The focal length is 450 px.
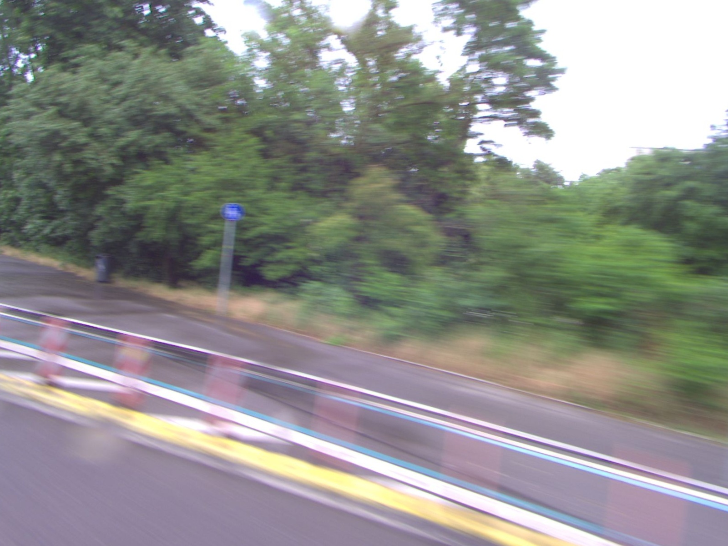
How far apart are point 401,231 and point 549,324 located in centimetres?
452

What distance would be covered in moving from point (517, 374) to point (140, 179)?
11214mm

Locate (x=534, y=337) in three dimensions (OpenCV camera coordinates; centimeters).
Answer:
(292, 106, 762)

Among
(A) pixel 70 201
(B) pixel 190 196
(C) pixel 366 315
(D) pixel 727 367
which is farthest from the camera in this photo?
(A) pixel 70 201

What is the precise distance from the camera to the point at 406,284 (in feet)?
34.9

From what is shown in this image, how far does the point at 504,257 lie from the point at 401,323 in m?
2.43

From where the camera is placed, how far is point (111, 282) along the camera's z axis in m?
16.4

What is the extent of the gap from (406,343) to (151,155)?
10.6 m

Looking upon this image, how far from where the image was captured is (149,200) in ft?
43.8

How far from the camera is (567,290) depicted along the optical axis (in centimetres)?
871

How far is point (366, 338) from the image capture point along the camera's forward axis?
359 inches

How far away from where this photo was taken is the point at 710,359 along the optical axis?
6828mm

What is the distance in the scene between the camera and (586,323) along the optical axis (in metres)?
8.35

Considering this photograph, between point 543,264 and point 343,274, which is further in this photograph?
point 343,274

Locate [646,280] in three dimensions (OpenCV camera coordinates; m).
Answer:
(4.96, 0.13, 7.84)

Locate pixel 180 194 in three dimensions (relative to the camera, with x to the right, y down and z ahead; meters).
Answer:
(-4.97, -2.03, 12.27)

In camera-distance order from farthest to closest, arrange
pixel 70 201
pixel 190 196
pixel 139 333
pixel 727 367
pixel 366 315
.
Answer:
pixel 70 201
pixel 190 196
pixel 366 315
pixel 139 333
pixel 727 367

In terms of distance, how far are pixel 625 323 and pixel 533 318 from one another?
1.39 metres

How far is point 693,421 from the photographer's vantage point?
5822 mm

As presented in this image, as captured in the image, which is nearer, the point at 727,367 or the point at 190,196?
the point at 727,367

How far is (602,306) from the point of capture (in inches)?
277

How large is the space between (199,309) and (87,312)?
3062 millimetres

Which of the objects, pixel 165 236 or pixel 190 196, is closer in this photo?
pixel 190 196
